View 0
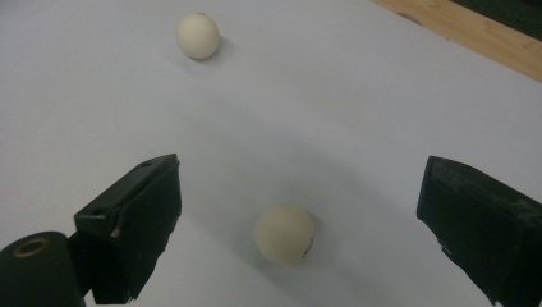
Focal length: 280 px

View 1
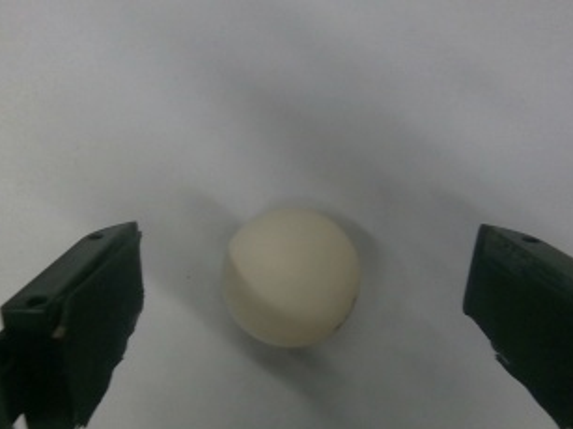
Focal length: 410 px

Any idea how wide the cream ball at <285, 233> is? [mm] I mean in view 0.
I'd say 39 millimetres.
